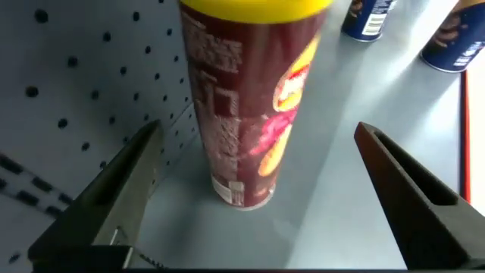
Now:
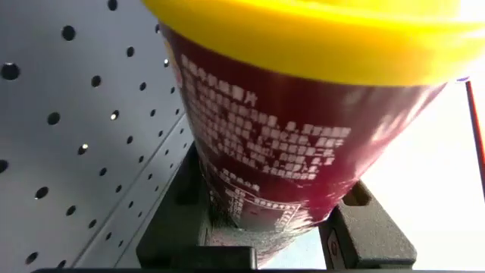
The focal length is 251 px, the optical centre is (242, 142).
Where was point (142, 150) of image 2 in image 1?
[172, 109]
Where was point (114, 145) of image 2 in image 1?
[155, 100]
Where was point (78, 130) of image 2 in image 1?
[134, 83]
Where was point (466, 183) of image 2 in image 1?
[445, 157]
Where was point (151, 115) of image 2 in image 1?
[181, 83]
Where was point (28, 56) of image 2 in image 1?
[114, 29]
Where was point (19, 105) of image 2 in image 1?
[107, 59]
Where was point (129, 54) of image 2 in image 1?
[168, 35]
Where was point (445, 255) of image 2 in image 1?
hidden
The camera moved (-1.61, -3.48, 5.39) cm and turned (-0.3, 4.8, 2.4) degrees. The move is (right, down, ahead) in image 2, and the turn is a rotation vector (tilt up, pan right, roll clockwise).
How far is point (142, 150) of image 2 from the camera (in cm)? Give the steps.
Same point in image 1: (172, 109)
Lens distortion: small
Without the rotation = (172, 109) rotated by (0.3, -4.8, -2.4) degrees = (147, 110)
Disparity in y = 110 - 150 = -40 px
Pixels from centre = 110 - 142 = -32 px
Depth = (focal length · move down - pixels from centre · move ahead) / disparity = (251 · (-3.48) - (-32) · 5.39) / (-40) = (-873.48 - (-172.48)) / (-40) = -701 / (-40) = 17.5 cm
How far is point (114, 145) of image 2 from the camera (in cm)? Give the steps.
Same point in image 1: (155, 100)
Lens distortion: small
Without the rotation = (155, 100) rotated by (0.3, -4.8, -2.4) degrees = (129, 101)
Disparity in y = 101 - 145 = -44 px
Pixels from centre = 101 - 142 = -41 px
Depth = (focal length · move down - pixels from centre · move ahead) / disparity = (251 · (-3.48) - (-41) · 5.39) / (-44) = (-873.48 - (-220.99)) / (-44) = -652.49 / (-44) = 14.8 cm
